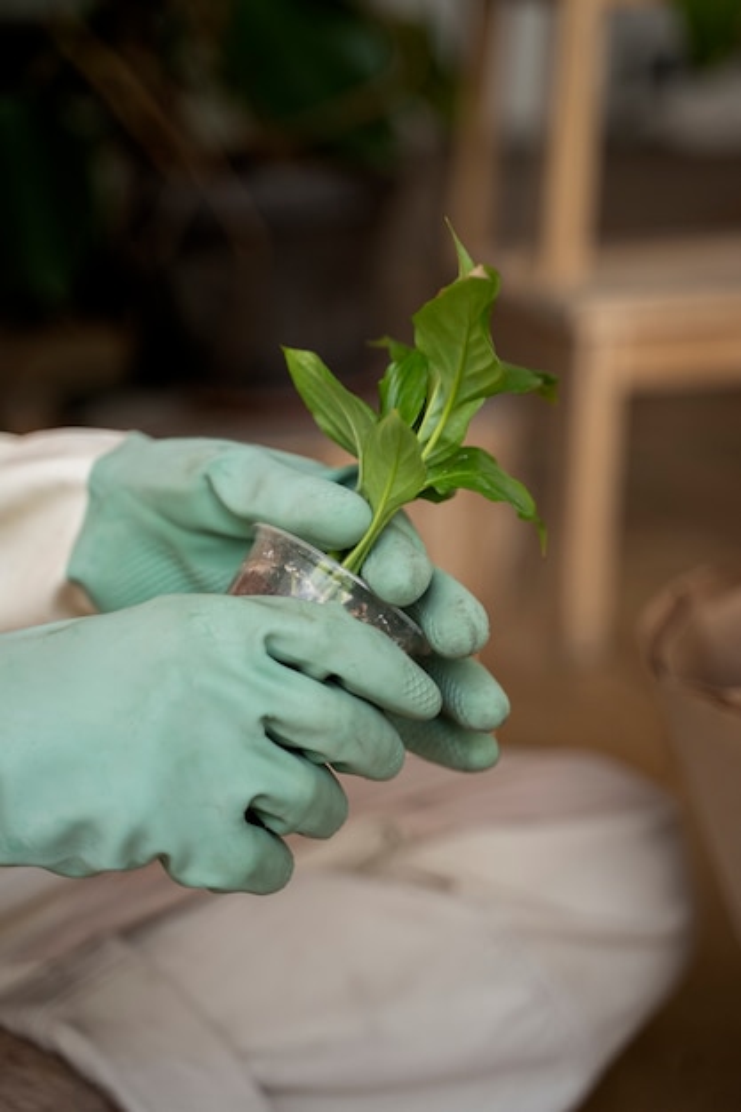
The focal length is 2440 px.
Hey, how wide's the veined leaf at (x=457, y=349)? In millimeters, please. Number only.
31
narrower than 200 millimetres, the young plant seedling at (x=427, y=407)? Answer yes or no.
Yes
